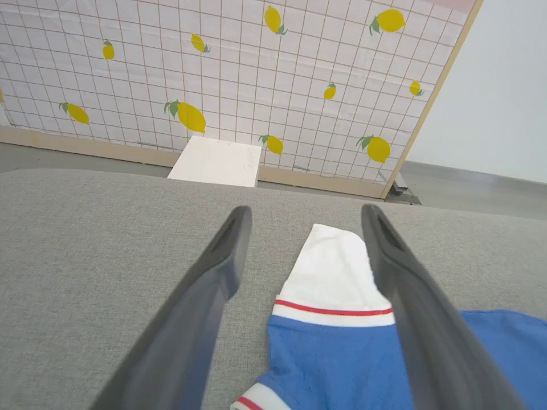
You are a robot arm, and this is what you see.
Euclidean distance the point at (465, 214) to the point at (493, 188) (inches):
39.1
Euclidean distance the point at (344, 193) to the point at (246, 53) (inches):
22.3
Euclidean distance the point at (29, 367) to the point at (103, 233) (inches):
5.3
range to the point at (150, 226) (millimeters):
329
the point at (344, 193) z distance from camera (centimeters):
100.6
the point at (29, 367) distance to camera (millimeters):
215
